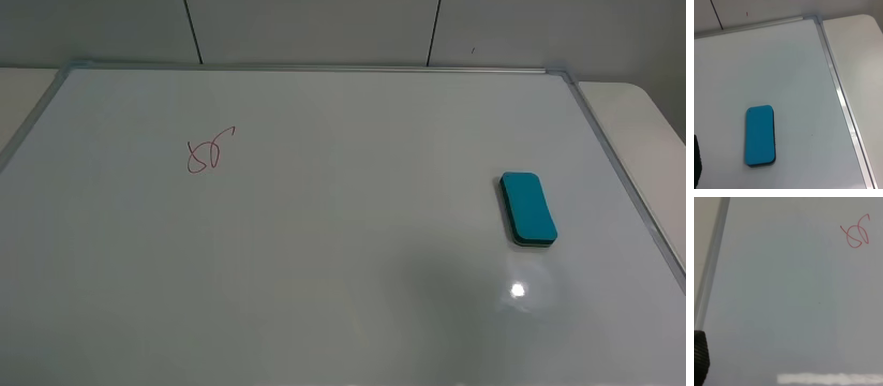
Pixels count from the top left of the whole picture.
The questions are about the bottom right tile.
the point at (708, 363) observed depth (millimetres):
127
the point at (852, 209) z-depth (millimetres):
483
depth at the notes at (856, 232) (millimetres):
459
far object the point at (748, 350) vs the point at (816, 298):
point at (816, 298)
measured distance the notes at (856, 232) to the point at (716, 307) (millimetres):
291
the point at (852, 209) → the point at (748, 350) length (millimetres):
340
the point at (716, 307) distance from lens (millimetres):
393
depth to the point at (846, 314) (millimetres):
388
